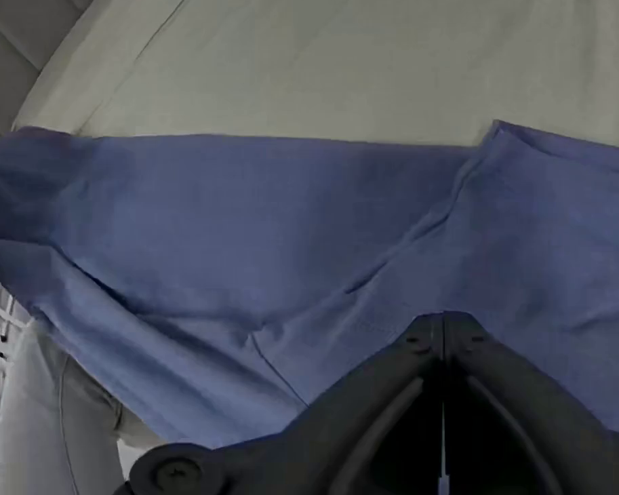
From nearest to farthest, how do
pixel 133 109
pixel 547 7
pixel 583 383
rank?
pixel 583 383
pixel 547 7
pixel 133 109

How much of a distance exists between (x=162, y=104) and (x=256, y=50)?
0.107 meters

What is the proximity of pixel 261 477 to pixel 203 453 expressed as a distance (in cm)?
1.4

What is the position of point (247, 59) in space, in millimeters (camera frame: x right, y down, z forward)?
(-58, -146, 289)

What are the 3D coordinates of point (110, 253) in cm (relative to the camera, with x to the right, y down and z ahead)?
(-16.3, 1.2, 29.9)

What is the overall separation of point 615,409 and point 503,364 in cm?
9.3

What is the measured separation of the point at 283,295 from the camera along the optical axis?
7.99 inches

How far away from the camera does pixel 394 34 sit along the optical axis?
0.222 m

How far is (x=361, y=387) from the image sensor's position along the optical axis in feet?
0.255

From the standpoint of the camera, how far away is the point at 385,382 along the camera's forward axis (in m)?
0.078

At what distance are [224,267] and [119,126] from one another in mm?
236

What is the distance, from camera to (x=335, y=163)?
0.212 meters

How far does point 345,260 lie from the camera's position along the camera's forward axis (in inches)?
7.53

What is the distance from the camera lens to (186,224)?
0.258 metres

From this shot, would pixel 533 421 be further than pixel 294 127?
No

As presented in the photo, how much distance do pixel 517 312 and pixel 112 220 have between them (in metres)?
0.309

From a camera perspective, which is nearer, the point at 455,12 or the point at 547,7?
the point at 547,7

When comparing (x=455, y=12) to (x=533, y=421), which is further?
(x=455, y=12)

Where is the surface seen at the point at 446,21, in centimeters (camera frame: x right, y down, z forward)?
(8.1, -14.4, 20.4)

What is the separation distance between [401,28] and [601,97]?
0.139 meters

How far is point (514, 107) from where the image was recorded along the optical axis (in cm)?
16.7

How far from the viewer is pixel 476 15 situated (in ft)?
0.638

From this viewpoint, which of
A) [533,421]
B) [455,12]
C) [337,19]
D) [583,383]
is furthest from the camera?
[337,19]
